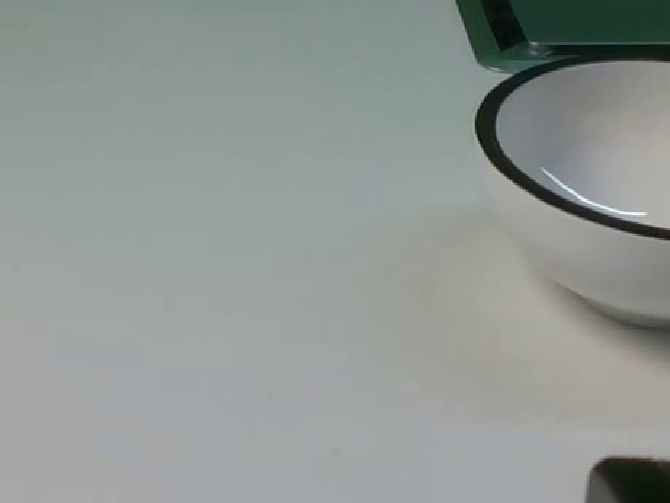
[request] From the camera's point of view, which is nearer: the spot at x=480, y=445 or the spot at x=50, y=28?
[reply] the spot at x=480, y=445
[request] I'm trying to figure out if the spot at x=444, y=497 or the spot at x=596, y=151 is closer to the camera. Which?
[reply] the spot at x=444, y=497
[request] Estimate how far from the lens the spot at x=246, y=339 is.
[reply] 15 inches
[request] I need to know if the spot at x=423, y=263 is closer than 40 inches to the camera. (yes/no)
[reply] yes
